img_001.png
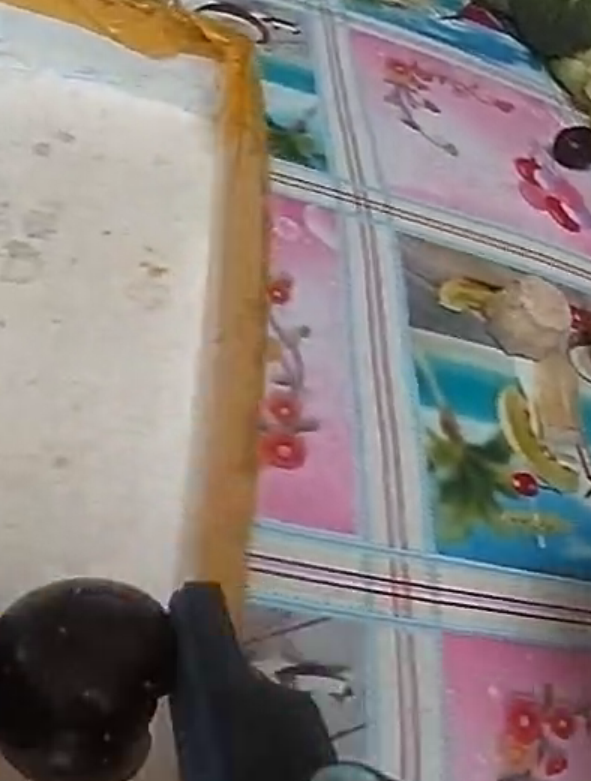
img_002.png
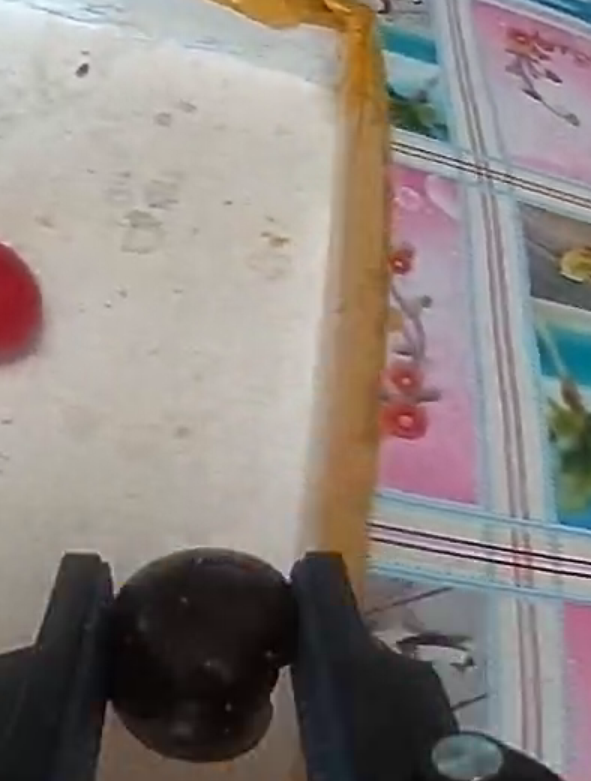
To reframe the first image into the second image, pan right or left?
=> left
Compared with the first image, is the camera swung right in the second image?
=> no
